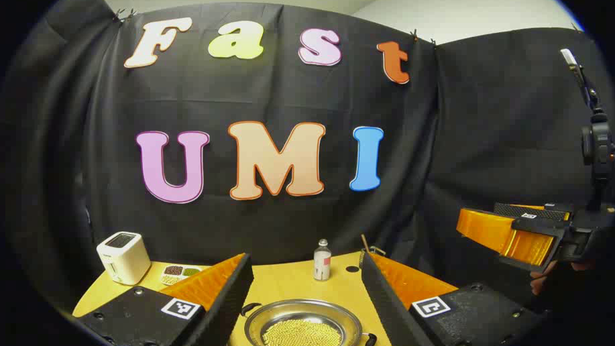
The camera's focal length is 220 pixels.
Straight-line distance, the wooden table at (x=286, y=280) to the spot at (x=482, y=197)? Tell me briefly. The Euclidean distance from the wooden table at (x=286, y=280) to the spot at (x=482, y=197) measures 82.2 centimetres.
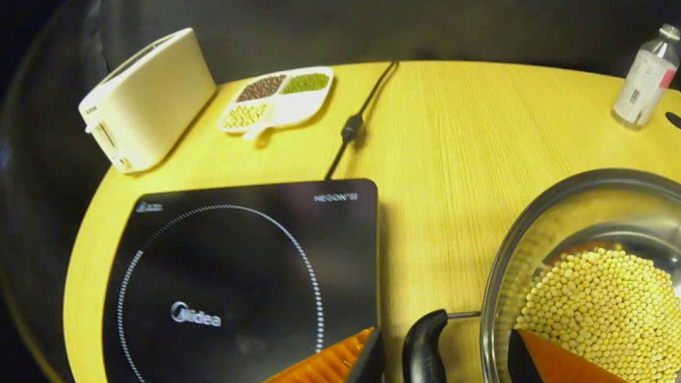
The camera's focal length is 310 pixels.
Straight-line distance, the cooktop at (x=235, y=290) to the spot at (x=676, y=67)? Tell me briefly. The Euclidean distance from the cooktop at (x=235, y=290) to the spot at (x=676, y=67) measures 51.6 centimetres.
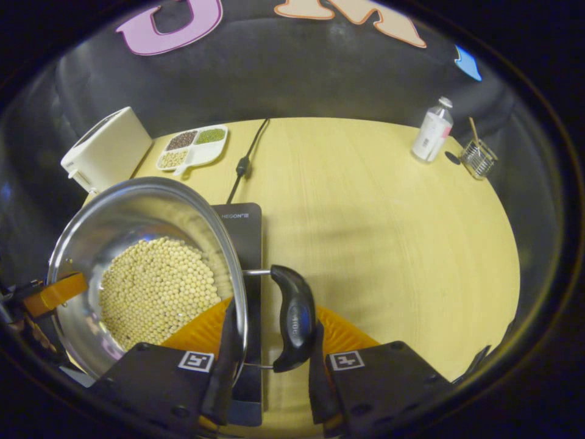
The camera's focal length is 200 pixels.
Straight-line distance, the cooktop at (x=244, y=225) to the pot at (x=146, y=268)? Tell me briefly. The Euclidean distance from the cooktop at (x=244, y=225) to the pot at (x=146, y=268) measures 13.3 centimetres.
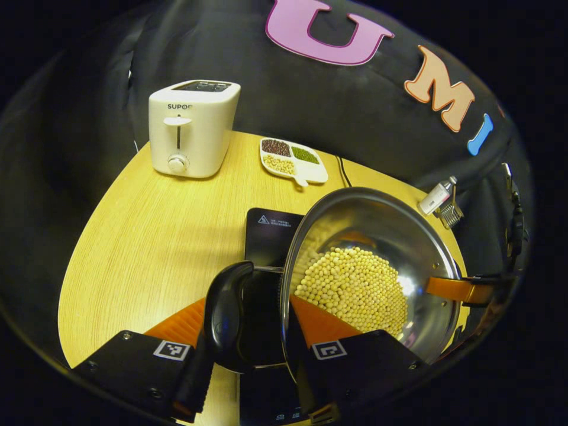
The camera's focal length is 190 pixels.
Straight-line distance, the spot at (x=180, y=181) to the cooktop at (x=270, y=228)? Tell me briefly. The Euclidean distance from the spot at (x=180, y=181) to the cooktop at (x=270, y=228) measures 19.2 centimetres.
